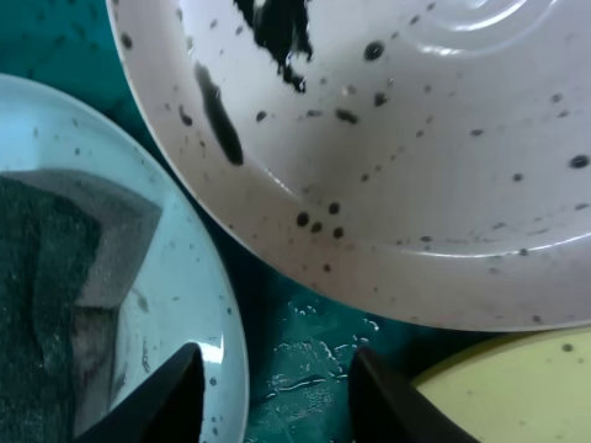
### Find the distance between the spot at pixel (209, 64) and the camera. Answer in meters. Answer in JSON.
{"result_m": 0.123}

### Kindly provide the distance between the spot at pixel (209, 64) and the dark grey sponge at (40, 289). Answer in meters. Answer in JSON.
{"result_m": 0.087}

### What's the depth of the spot at pixel (171, 330) in this frame in meters? Answer in JSON.
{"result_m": 0.147}

### What is the distance between the camera and the dark grey sponge at (40, 289) in meters? Answer in JSON.
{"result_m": 0.119}

### Along the viewing direction, how far away is the spot at pixel (106, 292) in meters? Answer in JSON.
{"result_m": 0.135}

### What distance is the spot at pixel (3, 231) from the camera at in meters? Answer in JSON.
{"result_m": 0.114}

### how far away is the spot at pixel (64, 375) from the camera in this shot
Answer in meters. Answer in JSON.
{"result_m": 0.127}

